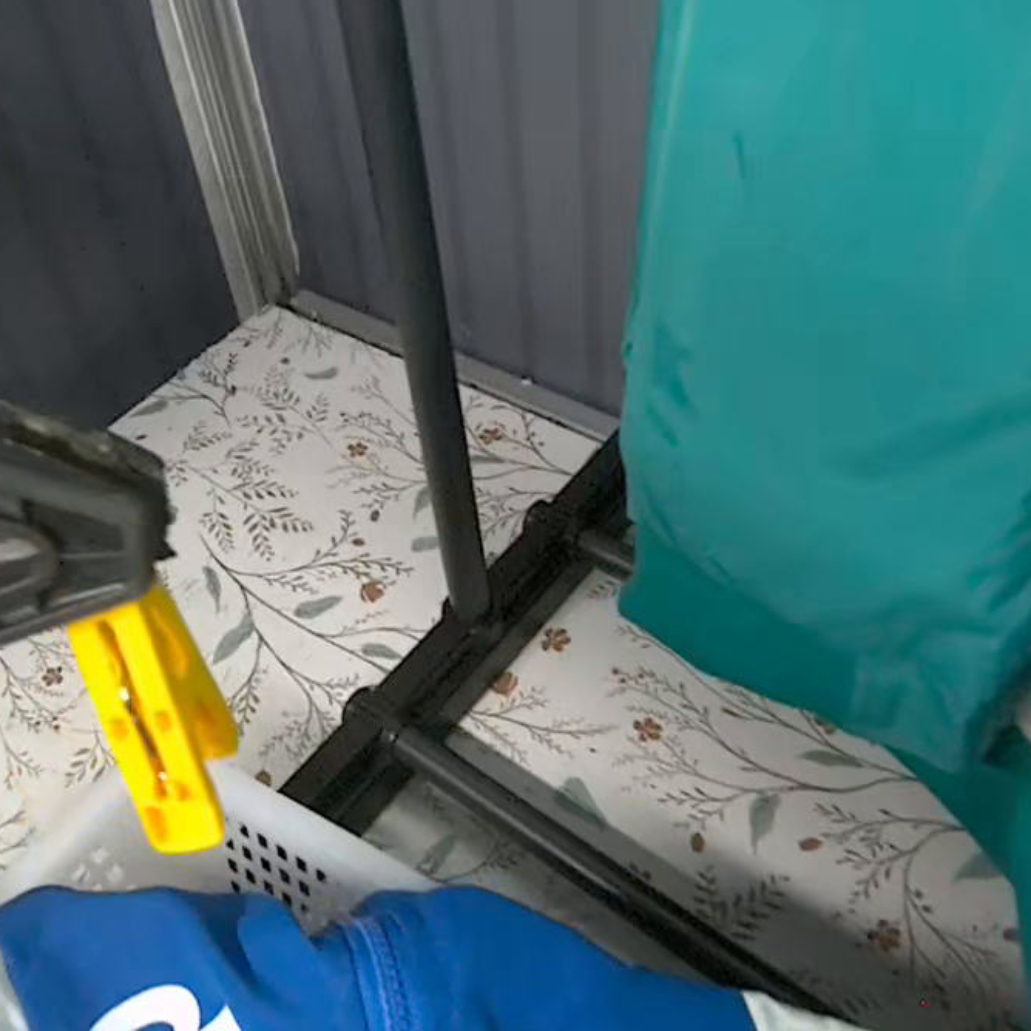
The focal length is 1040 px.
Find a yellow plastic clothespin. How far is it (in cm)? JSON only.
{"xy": [161, 704], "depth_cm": 15.7}
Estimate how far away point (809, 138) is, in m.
0.274
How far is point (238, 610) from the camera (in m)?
0.645
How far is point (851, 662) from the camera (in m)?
0.334
